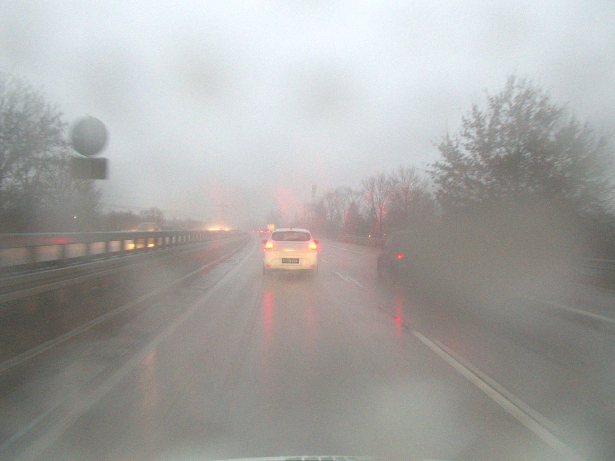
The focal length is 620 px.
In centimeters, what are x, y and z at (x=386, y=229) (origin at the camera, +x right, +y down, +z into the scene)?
(222, -2, 1756)

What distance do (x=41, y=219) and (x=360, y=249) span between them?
43.0m

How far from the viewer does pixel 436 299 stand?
17367 millimetres

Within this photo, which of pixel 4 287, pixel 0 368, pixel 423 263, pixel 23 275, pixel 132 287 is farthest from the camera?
pixel 423 263

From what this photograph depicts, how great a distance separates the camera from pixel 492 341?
835cm

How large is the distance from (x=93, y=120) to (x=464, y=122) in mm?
35343

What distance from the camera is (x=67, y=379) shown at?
6.23 metres

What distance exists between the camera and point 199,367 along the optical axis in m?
6.78

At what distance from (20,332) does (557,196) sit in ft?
100

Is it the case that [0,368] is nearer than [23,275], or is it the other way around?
[0,368]

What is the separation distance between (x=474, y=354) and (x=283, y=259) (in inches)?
425

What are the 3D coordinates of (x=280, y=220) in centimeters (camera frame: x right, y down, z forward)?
(-80, -29, 1811)

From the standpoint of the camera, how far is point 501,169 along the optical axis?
37.9 meters

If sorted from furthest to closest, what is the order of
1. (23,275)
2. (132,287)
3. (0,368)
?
1. (132,287)
2. (23,275)
3. (0,368)

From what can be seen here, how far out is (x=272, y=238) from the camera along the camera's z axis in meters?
18.2

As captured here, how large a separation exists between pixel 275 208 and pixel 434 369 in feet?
38.1

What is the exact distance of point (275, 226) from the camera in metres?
18.2

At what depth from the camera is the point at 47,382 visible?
6.08 m

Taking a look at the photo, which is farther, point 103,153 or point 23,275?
point 103,153

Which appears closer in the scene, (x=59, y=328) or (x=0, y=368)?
(x=0, y=368)

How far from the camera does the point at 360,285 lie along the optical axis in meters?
17.5

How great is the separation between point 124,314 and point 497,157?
32397 mm

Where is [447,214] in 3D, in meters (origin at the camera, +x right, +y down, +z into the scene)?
(3.94, -0.42, 17.50)
